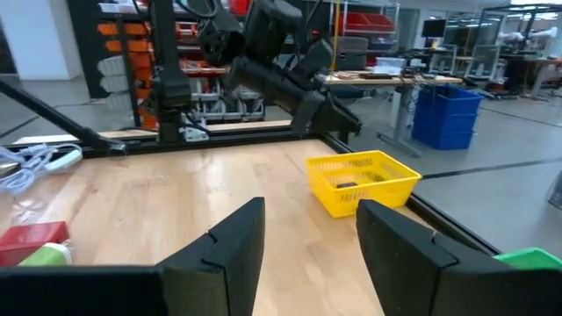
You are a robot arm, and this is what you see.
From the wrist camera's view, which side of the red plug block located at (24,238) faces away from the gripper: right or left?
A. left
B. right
A. left
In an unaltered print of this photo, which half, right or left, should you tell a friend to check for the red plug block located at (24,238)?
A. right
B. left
B. left
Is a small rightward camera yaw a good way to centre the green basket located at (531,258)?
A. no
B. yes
B. yes
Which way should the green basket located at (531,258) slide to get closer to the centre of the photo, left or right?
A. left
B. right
A. left
